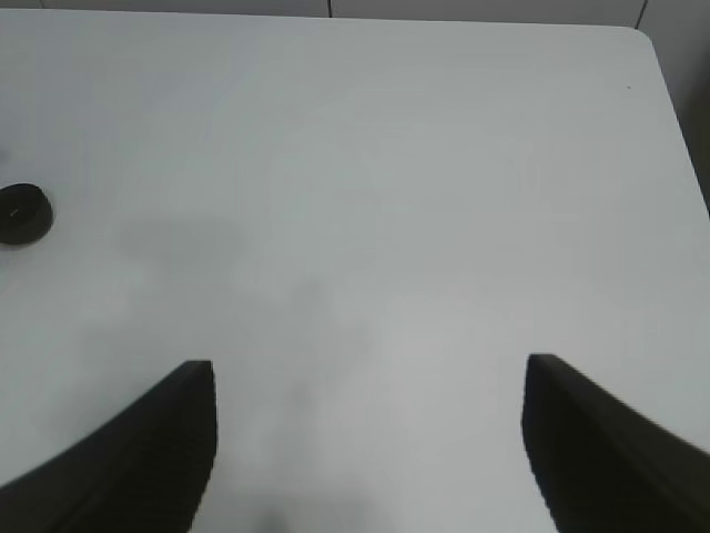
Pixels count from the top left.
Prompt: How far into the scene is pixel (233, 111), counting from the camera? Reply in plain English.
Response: The distance from the camera to pixel (233, 111) is 0.511m.

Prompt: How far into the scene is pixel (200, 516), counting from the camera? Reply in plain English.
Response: The distance from the camera to pixel (200, 516) is 0.318m.

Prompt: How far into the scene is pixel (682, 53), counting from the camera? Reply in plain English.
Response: The distance from the camera to pixel (682, 53) is 0.634m.

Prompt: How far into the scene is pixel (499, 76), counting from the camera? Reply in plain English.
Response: The distance from the camera to pixel (499, 76) is 0.551m.

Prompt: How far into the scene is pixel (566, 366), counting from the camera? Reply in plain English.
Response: The distance from the camera to pixel (566, 366) is 0.110m.

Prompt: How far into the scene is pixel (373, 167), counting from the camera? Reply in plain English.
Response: The distance from the camera to pixel (373, 167) is 0.477m.

